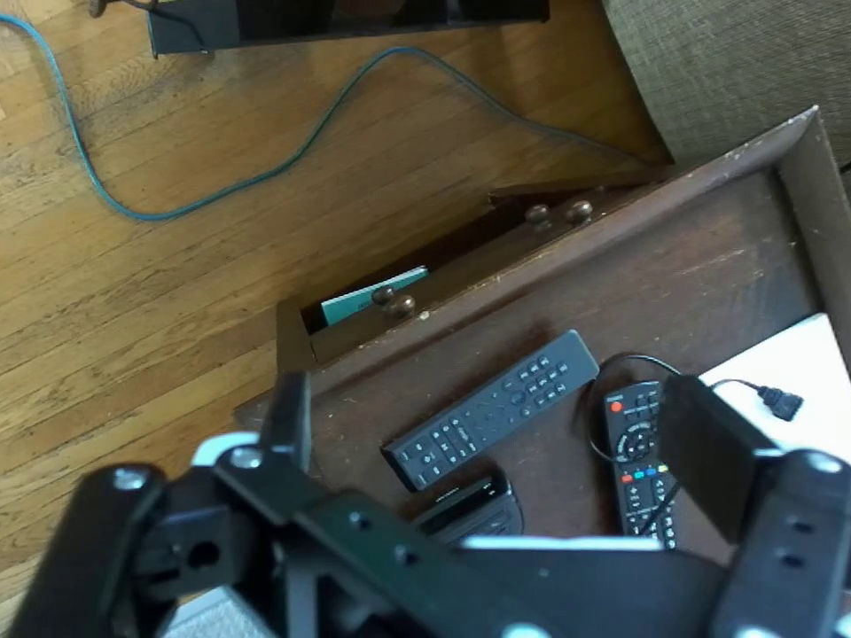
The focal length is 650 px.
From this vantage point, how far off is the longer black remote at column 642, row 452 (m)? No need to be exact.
The longer black remote at column 642, row 452 sits about 0.53 m away.
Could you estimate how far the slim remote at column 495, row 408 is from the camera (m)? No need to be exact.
The slim remote at column 495, row 408 sits about 0.51 m away.
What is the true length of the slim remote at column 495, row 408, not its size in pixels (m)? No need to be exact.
I'd guess 0.18 m.
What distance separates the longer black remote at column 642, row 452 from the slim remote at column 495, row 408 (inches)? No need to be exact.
Best guess: 5 in.
